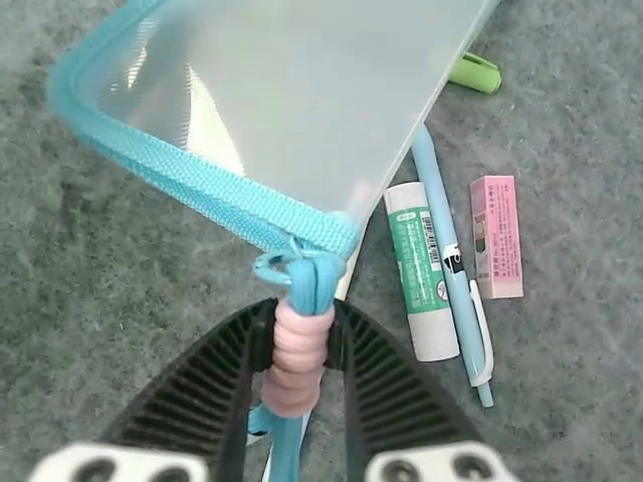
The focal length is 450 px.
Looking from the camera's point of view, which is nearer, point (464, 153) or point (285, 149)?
point (285, 149)

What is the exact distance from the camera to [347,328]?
117 mm

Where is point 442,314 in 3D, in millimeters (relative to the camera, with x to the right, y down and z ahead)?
(51, 33, 206)

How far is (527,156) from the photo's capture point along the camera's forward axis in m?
0.246

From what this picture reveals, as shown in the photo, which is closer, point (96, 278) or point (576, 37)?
point (96, 278)

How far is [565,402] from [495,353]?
0.136ft

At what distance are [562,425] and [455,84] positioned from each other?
0.183 metres

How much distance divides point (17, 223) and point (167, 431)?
0.170 meters

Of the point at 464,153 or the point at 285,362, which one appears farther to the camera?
the point at 464,153

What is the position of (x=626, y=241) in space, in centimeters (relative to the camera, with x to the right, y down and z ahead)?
(15.9, 0.0, 24.4)

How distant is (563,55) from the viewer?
0.859ft

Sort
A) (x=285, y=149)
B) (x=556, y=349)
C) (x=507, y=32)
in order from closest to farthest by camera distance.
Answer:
(x=285, y=149) → (x=556, y=349) → (x=507, y=32)

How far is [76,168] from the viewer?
0.692 ft

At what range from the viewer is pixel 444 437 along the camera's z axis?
0.270 feet

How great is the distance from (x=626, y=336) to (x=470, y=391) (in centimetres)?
8.9

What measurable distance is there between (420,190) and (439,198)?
0.043 feet

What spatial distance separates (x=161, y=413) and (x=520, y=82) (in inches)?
9.82

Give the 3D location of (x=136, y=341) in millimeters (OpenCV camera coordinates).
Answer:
(-86, 45, 201)

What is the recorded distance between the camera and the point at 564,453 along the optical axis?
21.8cm

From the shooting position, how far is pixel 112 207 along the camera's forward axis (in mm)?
210

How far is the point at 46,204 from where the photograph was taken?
0.677ft

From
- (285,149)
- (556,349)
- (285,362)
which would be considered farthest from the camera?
(556,349)

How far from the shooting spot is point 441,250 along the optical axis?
0.221 meters
